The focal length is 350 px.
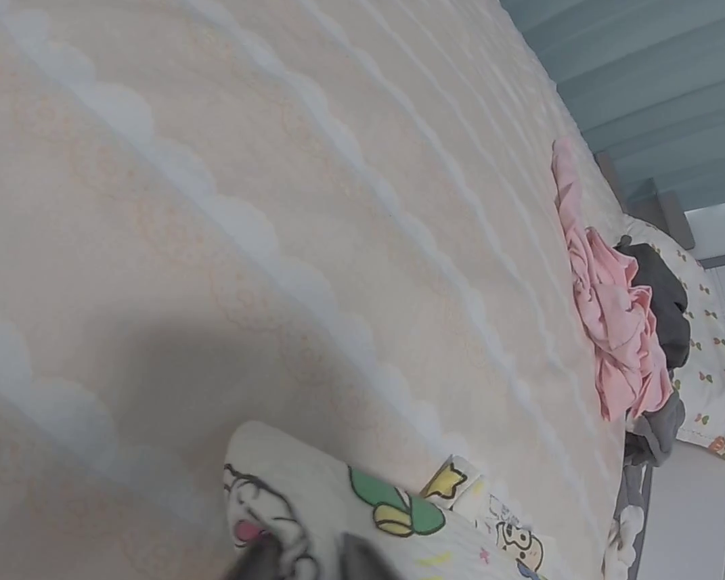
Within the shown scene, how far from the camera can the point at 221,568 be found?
7.8 centimetres

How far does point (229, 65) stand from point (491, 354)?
0.204 m

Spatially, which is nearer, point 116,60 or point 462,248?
point 116,60

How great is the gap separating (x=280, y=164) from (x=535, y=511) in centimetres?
28.4

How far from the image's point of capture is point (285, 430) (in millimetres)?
106

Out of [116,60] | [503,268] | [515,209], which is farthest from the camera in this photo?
[515,209]

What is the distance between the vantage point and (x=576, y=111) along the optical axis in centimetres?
117.4

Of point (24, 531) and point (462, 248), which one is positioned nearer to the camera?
point (24, 531)

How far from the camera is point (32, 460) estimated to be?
0.055 metres

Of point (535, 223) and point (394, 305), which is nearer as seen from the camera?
point (394, 305)

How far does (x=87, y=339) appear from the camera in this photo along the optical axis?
0.074 metres

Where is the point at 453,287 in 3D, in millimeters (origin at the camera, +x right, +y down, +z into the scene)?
(50, -2, 196)

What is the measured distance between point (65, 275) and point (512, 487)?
0.259 m

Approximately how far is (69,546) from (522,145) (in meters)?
0.488

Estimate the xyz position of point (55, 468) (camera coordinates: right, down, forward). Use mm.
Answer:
(-75, 41, 59)

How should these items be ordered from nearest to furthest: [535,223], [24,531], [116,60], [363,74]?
[24,531] < [116,60] < [363,74] < [535,223]

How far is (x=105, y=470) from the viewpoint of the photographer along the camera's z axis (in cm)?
6.7

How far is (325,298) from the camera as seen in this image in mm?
132

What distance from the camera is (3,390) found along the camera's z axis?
0.182 feet

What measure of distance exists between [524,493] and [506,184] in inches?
9.91

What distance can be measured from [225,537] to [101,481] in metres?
0.041

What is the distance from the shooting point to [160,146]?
0.335 ft

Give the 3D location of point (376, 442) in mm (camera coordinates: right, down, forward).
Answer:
(7, 60, 132)
